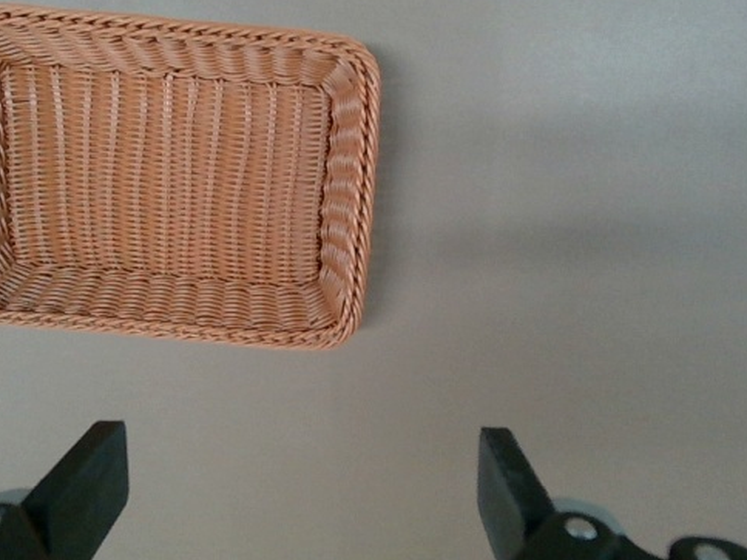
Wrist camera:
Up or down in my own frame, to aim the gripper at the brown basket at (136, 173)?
Up.

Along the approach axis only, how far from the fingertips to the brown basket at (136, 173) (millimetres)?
356 mm.

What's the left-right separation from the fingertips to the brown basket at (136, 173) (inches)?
Left 6.5 in.

